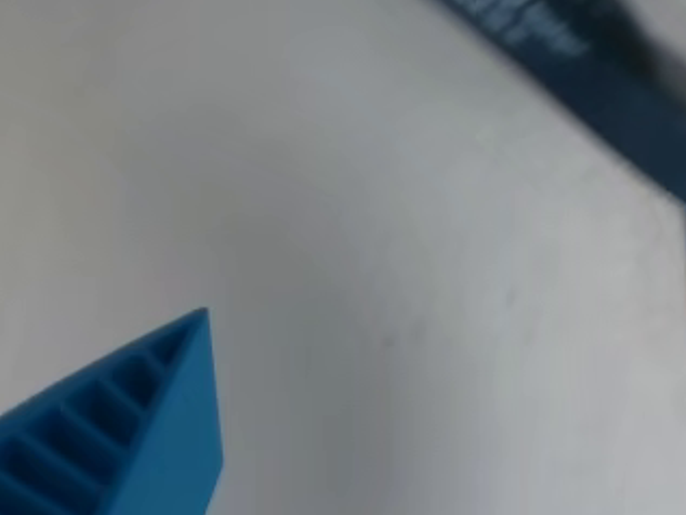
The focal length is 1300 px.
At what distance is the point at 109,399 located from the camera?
0.437ft

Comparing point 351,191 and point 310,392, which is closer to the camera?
point 351,191

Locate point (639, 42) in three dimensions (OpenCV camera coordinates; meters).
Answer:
(0.076, -0.055, 0.333)

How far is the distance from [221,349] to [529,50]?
124mm

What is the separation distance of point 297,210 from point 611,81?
94 millimetres

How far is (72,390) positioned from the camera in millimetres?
129

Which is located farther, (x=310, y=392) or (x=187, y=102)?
(x=310, y=392)

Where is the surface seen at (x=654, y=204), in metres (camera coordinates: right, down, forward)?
(0.086, -0.015, 0.355)

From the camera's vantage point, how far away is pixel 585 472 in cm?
38.8

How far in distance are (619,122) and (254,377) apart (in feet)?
0.429

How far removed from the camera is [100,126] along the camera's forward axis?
361 millimetres

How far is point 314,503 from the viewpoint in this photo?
40.0 centimetres

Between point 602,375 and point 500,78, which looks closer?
point 500,78

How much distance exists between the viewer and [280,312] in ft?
1.237

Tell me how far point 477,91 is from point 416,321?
6.9 centimetres

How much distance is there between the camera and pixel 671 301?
1.197ft

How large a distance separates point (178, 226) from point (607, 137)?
0.396ft

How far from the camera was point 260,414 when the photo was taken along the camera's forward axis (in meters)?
0.390

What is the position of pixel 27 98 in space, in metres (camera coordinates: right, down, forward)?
(-0.082, -0.042, 0.360)

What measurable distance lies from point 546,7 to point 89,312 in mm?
155

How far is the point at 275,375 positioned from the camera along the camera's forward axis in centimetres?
38.5
